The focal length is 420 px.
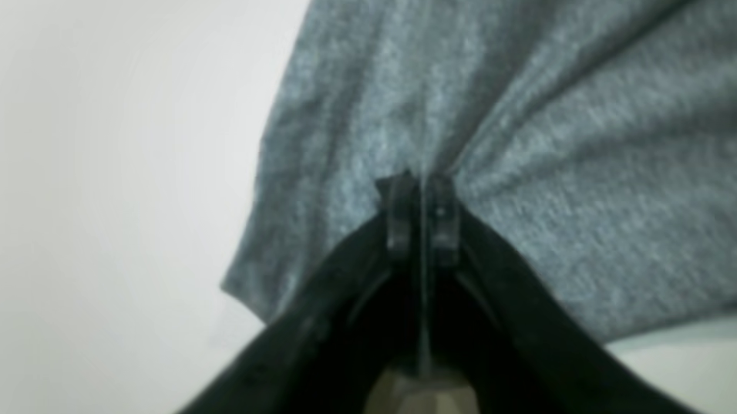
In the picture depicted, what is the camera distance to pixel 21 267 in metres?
0.129

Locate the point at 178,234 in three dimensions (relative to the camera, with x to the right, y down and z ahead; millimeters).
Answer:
(-51, 8, 122)

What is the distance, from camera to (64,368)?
12.4cm

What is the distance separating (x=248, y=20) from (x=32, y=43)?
0.210ft

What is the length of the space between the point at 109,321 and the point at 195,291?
1.00 inches

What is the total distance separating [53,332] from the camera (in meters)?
0.126

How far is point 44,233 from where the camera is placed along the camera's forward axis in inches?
5.07

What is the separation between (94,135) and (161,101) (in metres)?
0.021

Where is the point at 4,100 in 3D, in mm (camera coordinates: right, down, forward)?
(-103, -30, 136)

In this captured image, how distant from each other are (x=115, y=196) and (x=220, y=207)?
30 millimetres

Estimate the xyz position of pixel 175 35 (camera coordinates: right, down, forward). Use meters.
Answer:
(-0.053, -0.047, 0.128)

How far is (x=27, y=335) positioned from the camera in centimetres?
12.7

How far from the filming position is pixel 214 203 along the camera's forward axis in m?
0.121

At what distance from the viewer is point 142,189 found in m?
0.125

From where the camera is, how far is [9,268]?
13.0 cm

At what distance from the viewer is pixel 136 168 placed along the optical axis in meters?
0.126

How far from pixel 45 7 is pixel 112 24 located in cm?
2.2

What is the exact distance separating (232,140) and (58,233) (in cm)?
5.5
